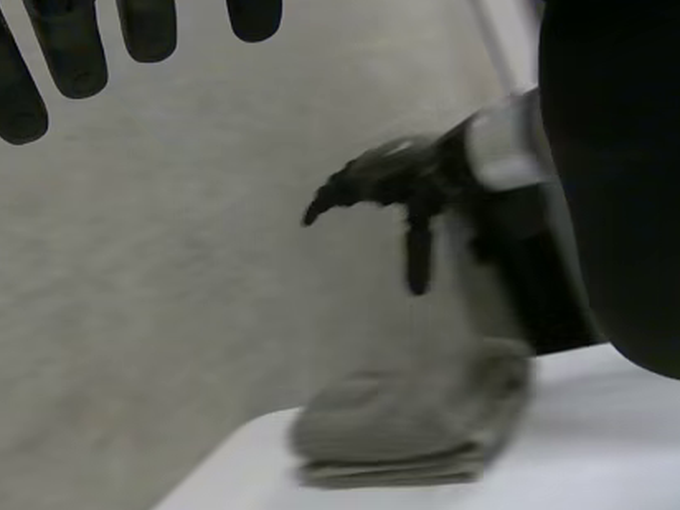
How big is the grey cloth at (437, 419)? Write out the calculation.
Real size ~ 22.0 cm
Endpoints: (302, 456), (528, 395)
Size in pixels = sqrt((528 - 302)**2 + (456 - 395)**2) = 234 px
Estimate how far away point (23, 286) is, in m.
0.747
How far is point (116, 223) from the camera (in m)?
0.876
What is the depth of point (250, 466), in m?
0.782
